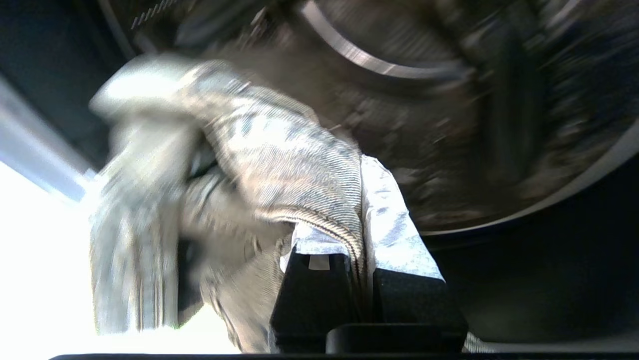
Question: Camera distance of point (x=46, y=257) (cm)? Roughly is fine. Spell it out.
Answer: Fifty-six centimetres.

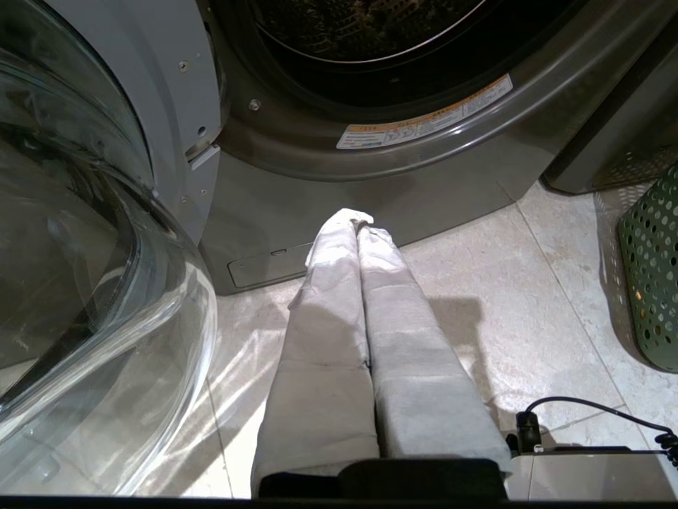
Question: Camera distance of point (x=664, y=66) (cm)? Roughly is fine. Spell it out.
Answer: Sixty-eight centimetres.

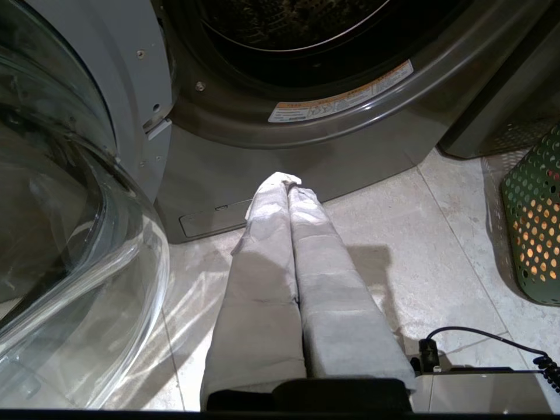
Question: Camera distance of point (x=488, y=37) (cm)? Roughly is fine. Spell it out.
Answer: Sixty centimetres.

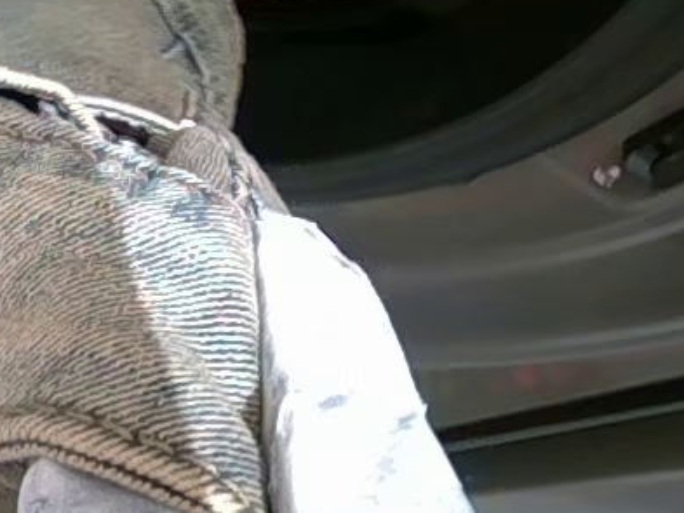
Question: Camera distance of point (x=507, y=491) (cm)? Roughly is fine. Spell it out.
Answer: Fifty-nine centimetres.

